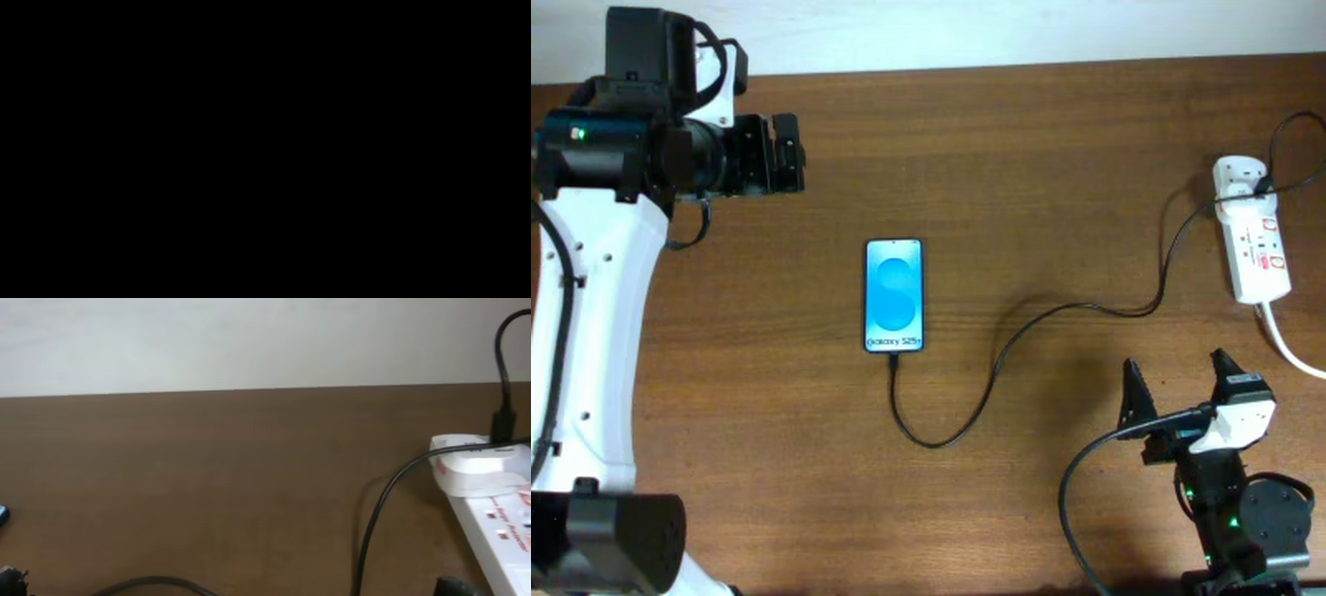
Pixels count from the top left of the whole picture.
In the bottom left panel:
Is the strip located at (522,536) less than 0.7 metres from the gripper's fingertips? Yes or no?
yes
